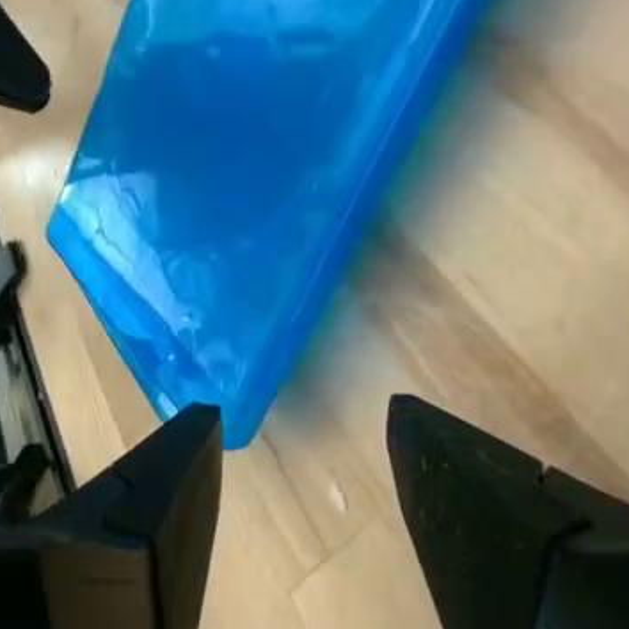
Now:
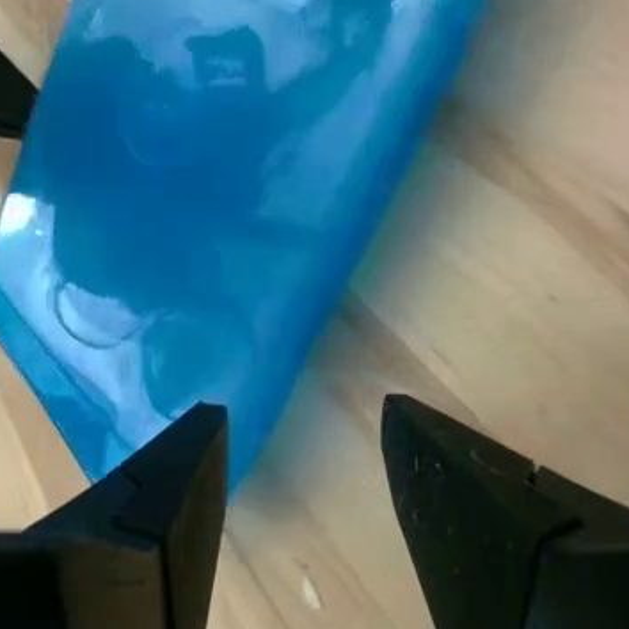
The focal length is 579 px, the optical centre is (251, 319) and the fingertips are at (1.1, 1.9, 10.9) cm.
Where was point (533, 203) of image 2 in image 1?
[565, 129]
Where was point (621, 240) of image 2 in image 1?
out of view
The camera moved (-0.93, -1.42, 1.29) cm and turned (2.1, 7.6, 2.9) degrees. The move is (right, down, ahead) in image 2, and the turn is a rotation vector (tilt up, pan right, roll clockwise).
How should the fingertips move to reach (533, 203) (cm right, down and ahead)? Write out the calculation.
Match in image 1: (565, 129)
Lens distortion: small
With the camera's turn undone = (565, 129) rotated by (-2.1, -7.6, -2.9) degrees = (460, 150)
Parallax in x = 460 − 533 = -73 px
Pixels from centre = 460 − 251 = 209 px
Depth = (focal length × move right − pixels from centre × move ahead) / parallax = (579 × (-0.93) − 209 × 1.29) / (-73) = (-538.47 − 269.61) / (-73) = -808.08 / (-73) = 11.1 cm
Right of the camera = (x − centre x) × depth / focal length = (533 − 251) × 11.1 / 579 = 5.4 cm
Down from the camera = (y − centre y) × depth / focal length = (203 − 319) × 11.1 / 579 = -2.2 cm
Offset = (right, down, depth) − fingertips = (5.4, -2.2, 11.1) − (1.1, 1.9, 10.9) = (4.3, -4.1, 0.2) cm
Between the fingers? no
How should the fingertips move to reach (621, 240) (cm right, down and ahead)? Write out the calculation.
Match in image 1: out of view, so can't triangulate
Depth ≈ 10.4 cm
Right of the camera = (x − centre x) × depth / focal length = (621 − 251) × 10.4 / 579 = 6.6 cm
Down from the camera = (y − centre y) × depth / focal length = (240 − 319) × 10.4 / 579 = -1.4 cm
Offset = (right, down, depth) − fingertips = (6.6, -1.4, 10.4) − (1.1, 1.9, 10.9) = (5.5, -3.3, -0.5) cm
Between the fingers? no
